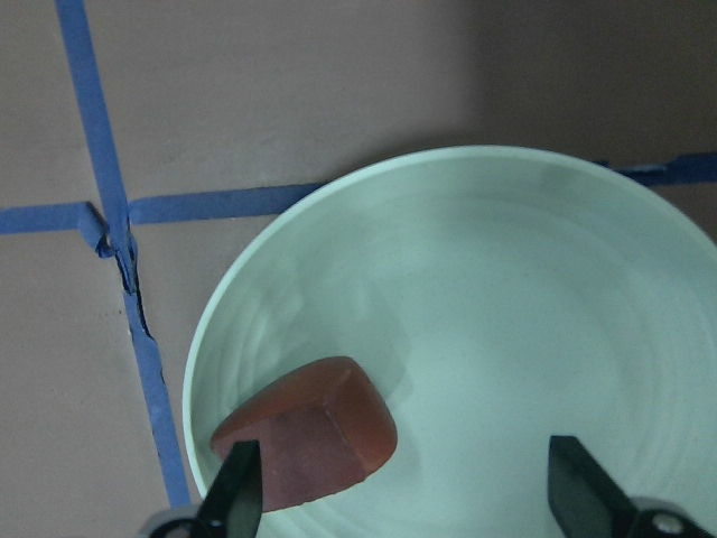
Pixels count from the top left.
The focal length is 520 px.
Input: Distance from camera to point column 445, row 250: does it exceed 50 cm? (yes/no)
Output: no
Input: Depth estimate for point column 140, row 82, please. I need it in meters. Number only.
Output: 0.179
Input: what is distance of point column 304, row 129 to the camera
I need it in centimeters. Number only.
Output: 18.0
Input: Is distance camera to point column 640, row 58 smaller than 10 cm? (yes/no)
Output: no
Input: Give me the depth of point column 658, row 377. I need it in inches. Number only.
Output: 7.4
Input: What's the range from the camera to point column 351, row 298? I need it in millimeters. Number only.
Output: 189
